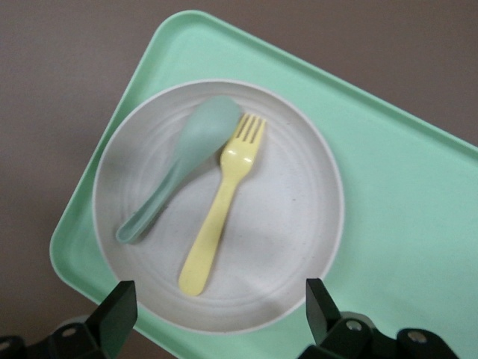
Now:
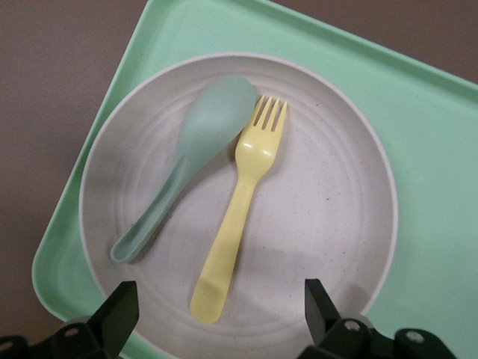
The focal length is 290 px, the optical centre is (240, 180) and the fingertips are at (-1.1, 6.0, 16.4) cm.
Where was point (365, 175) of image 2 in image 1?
[323, 182]
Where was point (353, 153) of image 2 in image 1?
[314, 164]
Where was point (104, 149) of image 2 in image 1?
[116, 150]
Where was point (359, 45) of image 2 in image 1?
[325, 77]
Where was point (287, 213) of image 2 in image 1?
[260, 209]
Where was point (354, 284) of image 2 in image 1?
[310, 268]
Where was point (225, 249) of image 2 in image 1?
[209, 236]
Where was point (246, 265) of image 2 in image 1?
[225, 250]
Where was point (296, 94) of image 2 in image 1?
[272, 114]
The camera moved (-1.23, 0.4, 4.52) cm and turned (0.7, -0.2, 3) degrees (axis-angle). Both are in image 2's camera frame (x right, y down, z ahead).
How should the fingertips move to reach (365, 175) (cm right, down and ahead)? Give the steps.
Match in image 1: (323, 182)
Lens distortion: small
With the camera's turn undone = (323, 182) rotated by (-0.7, 0.2, -3) degrees = (324, 181)
Disparity in x = 324 - 365 = -41 px
Pixels from centre = 324 - 240 = 84 px
Depth = (focal length * move right - pixels from centre * move ahead) / disparity = (290 * (-1.23) - 84 * 4.52) / (-41) = (-356.7 - 379.68) / (-41) = -736.38 / (-41) = 18.0 cm
Right of the camera = (x - centre x) * depth / focal length = (365 - 240) * 18.0 / 290 = 7.8 cm
Down from the camera = (y - centre y) * depth / focal length = (175 - 180) * 18.0 / 290 = -0.3 cm
From the fingertips = (right, down, depth) - fingertips = (7.8, -0.3, 18.0) - (-1.1, 6.0, 16.4) = (8.9, -6.3, 1.6) cm
Would the fingertips close on that exact spot? no
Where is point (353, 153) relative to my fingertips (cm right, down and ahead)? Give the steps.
Match in image 1: (314, 164)
Lens distortion: small
With the camera's turn undone = (314, 164) rotated by (-0.7, 0.2, -3) degrees = (314, 164)
Disparity in x = 314 - 353 = -39 px
Pixels from centre = 314 - 240 = 74 px
Depth = (focal length * move right - pixels from centre * move ahead) / disparity = (290 * (-1.23) - 74 * 4.52) / (-39) = (-356.7 - 334.48) / (-39) = -691.18 / (-39) = 17.7 cm
Right of the camera = (x - centre x) * depth / focal length = (353 - 240) * 17.7 / 290 = 6.9 cm
Down from the camera = (y - centre y) * depth / focal length = (153 - 180) * 17.7 / 290 = -1.6 cm
From the fingertips = (right, down, depth) - fingertips = (6.9, -1.6, 17.7) - (-1.1, 6.0, 16.4) = (8.0, -7.6, 1.3) cm
Would the fingertips close on that exact spot? no
